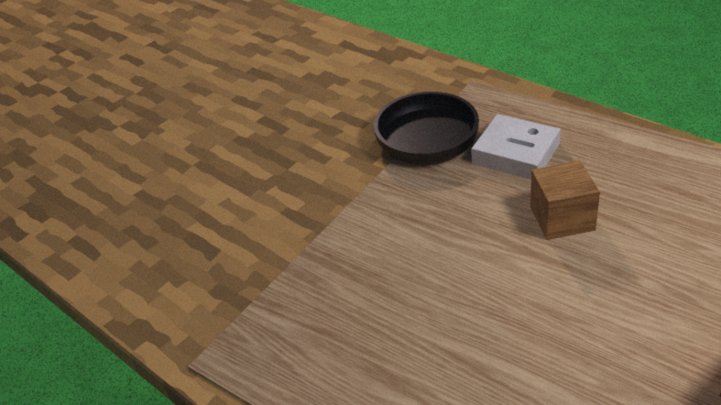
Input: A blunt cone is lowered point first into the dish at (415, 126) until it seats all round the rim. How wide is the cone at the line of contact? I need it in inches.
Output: 4
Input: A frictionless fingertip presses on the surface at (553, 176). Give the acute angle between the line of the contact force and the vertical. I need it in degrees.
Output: 0
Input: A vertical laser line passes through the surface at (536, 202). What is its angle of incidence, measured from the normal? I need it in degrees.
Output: 90
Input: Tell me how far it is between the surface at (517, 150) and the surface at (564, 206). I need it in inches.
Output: 4
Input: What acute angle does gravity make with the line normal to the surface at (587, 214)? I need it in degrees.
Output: 90
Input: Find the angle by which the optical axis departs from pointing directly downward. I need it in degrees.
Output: 49
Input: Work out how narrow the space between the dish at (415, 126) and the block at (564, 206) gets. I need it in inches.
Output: 4
